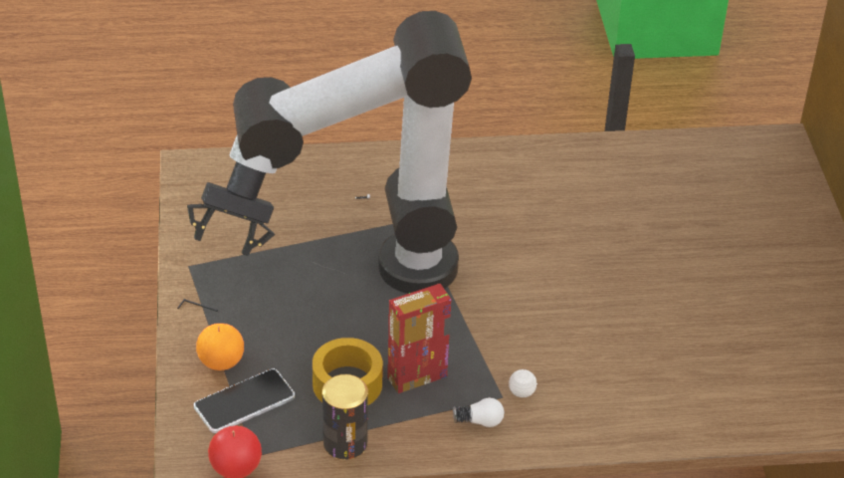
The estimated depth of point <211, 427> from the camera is two hundred fifty-eight centimetres.
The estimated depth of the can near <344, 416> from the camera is two hundred forty-eight centimetres.
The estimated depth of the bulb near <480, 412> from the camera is two hundred fifty-nine centimetres.
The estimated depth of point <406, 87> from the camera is two hundred fifty-three centimetres.
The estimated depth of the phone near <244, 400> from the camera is two hundred sixty-two centimetres.
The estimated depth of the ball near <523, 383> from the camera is two hundred sixty-three centimetres.
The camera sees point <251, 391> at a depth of two hundred sixty-four centimetres.
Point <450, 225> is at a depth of two hundred seventy-three centimetres.
